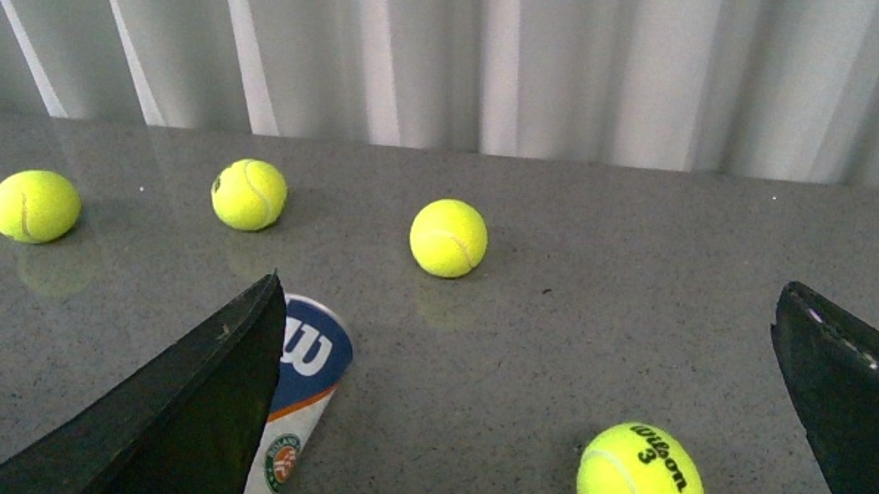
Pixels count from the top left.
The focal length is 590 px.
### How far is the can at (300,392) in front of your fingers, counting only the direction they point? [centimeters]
Around 17.3 cm to go.

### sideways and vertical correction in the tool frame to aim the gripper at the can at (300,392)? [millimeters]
Go 118 mm left and 244 mm down.

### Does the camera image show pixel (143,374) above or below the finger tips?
In the camera image, pixel (143,374) is below the finger tips.

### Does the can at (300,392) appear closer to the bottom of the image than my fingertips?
Yes.

